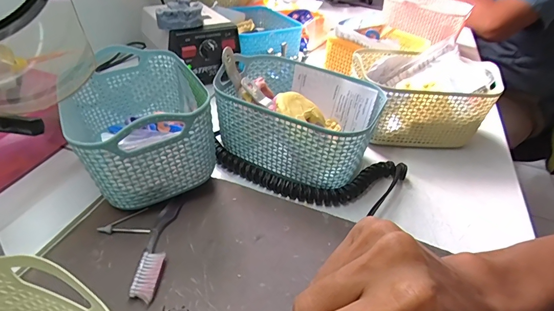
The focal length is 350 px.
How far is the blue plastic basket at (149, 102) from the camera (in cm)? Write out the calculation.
Opposite edges: (132, 46), (132, 210)
Real size ~ 16.1 cm
Size in the image = 210 - 46 = 164 px
Depth = focal length * real size / size in the image = 350 * 16.1 / 164 = 34.4 cm
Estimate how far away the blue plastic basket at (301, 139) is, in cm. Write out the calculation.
Opposite edges: (212, 81), (373, 131)
Real size ~ 18.5 cm
Size in the image = sqrt((373 - 212)**2 + (131 - 81)**2) = 169 px
Depth = focal length * real size / size in the image = 350 * 18.5 / 169 = 38.3 cm
